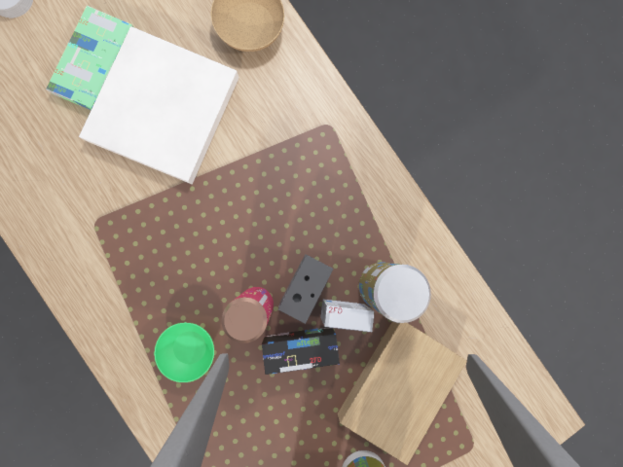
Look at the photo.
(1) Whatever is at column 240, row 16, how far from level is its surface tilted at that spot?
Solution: about 0°
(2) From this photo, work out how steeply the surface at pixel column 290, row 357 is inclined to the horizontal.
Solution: about 0°
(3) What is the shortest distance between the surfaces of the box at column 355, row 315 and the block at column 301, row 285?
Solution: about 1.5 centimeters
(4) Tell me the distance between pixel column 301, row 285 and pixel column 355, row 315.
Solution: about 8.5 centimeters
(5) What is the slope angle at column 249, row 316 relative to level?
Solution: about 0°
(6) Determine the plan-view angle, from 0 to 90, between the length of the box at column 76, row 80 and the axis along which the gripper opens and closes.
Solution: about 67°
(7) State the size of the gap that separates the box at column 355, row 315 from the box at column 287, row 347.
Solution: about 1.2 centimeters
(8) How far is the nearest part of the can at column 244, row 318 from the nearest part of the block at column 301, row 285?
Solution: about 1.0 centimeters
